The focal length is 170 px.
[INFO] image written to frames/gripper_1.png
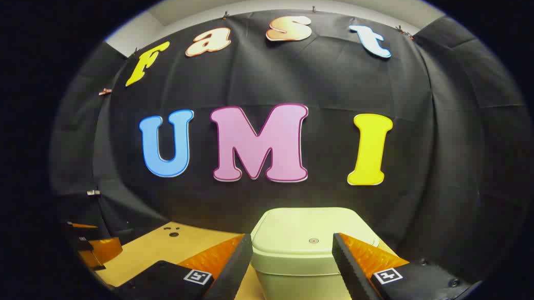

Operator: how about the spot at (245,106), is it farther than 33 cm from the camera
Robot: Yes
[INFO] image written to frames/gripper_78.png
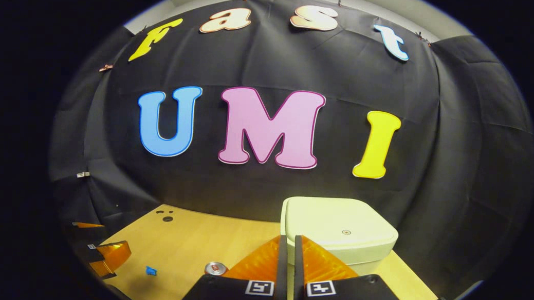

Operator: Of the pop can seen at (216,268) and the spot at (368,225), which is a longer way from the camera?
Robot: pop can seen at (216,268)
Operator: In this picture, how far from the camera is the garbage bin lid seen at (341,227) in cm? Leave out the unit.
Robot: 21.8
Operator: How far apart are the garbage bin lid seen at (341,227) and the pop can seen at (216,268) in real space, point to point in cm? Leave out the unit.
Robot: 31.1
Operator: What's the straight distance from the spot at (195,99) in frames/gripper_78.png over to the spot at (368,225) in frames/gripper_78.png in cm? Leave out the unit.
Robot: 65.5
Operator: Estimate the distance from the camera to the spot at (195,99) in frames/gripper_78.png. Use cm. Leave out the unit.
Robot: 53.8
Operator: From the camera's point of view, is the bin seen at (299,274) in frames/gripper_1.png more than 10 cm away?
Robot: Yes
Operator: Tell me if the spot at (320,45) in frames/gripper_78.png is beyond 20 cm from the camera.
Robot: Yes
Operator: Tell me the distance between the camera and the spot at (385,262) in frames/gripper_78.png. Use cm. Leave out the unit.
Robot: 33.8
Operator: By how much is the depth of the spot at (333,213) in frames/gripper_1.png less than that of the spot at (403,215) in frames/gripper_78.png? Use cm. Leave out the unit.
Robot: 24.3
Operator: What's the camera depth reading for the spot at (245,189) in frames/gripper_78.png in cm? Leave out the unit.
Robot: 63.8
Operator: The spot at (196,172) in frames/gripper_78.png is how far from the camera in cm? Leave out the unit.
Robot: 62.9
